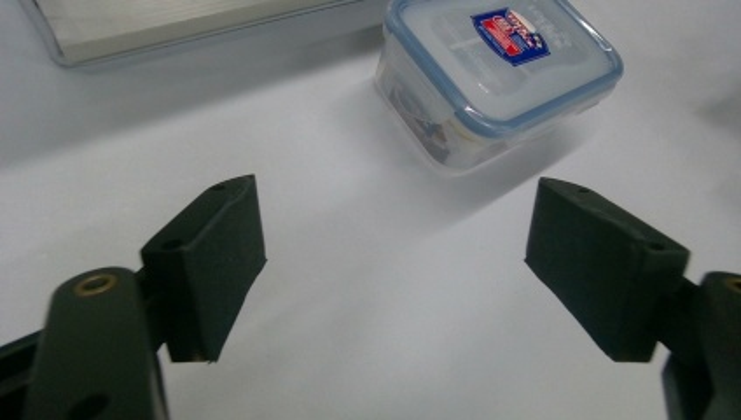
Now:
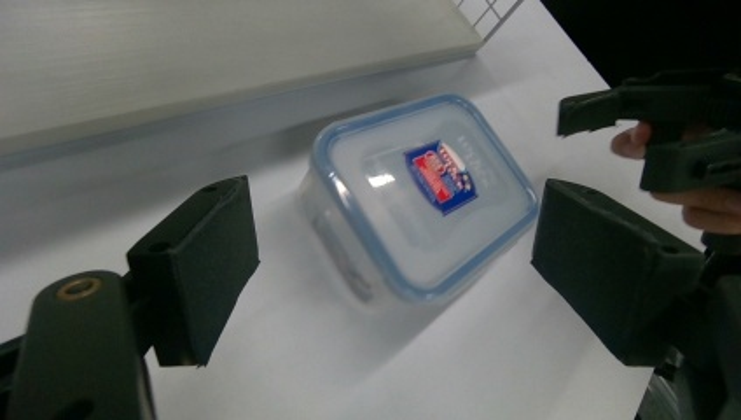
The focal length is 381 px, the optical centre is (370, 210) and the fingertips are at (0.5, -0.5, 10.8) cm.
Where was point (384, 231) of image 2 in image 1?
[454, 74]
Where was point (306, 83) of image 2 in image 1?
out of view
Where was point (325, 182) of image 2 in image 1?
[398, 38]
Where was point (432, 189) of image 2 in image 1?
[501, 45]
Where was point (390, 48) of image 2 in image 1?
out of view
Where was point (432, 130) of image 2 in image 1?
[500, 1]
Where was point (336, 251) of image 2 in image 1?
[412, 115]
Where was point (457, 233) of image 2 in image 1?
[529, 82]
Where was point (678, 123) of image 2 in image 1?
out of view
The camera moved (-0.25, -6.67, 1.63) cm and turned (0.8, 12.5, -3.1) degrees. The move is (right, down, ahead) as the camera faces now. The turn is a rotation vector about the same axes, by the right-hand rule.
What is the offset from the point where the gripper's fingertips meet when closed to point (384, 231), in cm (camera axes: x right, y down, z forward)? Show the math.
Same point in image 1: (454, 74)
Lens distortion: small
With the camera's turn undone = (454, 74) rotated by (-0.8, -12.5, 3.1) degrees = (376, 86)
Disparity in y = 86 - 231 = -145 px
Pixels from centre = 86 - 210 = -124 px
Depth = (focal length * move down - pixels from centre * move ahead) / disparity = (381 * (-6.67) - (-124) * 1.63) / (-145) = (-2541.27 - (-202.12)) / (-145) = -2339.15 / (-145) = 16.1 cm
Right of the camera = (x - centre x) * depth / focal length = (384 - 370) * 16.1 / 381 = 0.6 cm
Down from the camera = (y - centre y) * depth / focal length = (231 - 210) * 16.1 / 381 = 0.9 cm
Offset = (right, down, depth) - fingertips = (0.6, 0.9, 16.1) - (0.5, -0.5, 10.8) = (0.1, 1.4, 5.3) cm
Between the fingers? no
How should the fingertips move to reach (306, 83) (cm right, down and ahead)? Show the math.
Same point in image 1: out of view, so can't triangulate
Depth ~ 23.4 cm
Right of the camera = (x - centre x) * depth / focal length = (306 - 370) * 23.4 / 381 = -3.9 cm
Down from the camera = (y - centre y) * depth / focal length = (83 - 210) * 23.4 / 381 = -7.8 cm
Offset = (right, down, depth) - fingertips = (-3.9, -7.8, 23.4) - (0.5, -0.5, 10.8) = (-4.4, -7.3, 12.6) cm
Between the fingers? no
